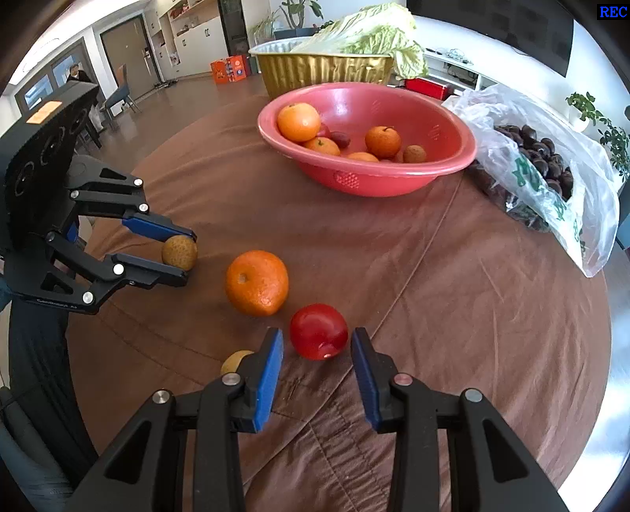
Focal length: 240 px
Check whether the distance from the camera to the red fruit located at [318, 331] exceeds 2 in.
yes

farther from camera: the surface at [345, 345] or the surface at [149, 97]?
the surface at [149, 97]

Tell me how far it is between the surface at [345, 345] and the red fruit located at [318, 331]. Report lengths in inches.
0.7 in

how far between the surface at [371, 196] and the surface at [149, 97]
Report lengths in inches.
196.8 in

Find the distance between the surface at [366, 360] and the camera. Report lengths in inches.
3.6 in

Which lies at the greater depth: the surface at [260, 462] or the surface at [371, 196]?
the surface at [371, 196]

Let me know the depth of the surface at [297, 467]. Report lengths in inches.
3.9 in

